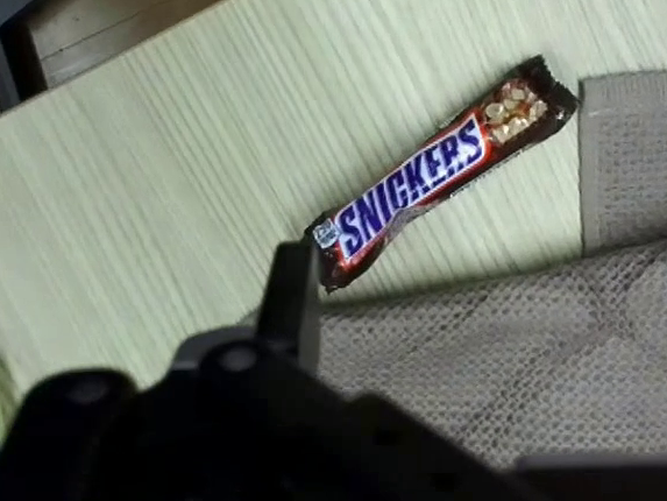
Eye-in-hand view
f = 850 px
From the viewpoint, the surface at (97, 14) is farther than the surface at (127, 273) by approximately 70 cm.
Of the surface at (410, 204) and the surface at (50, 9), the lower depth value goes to the surface at (410, 204).
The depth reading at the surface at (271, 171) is 38 cm.
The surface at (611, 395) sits 40 cm from the camera.
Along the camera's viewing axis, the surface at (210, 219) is 39 cm out.
